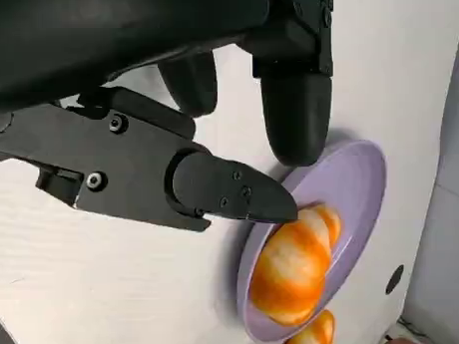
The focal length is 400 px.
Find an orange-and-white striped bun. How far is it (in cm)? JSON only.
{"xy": [292, 265], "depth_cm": 28.3}
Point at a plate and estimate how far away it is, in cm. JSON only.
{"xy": [347, 177], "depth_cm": 37.3}
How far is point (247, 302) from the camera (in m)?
0.302
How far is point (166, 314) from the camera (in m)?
0.262
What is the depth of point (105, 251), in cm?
20.9
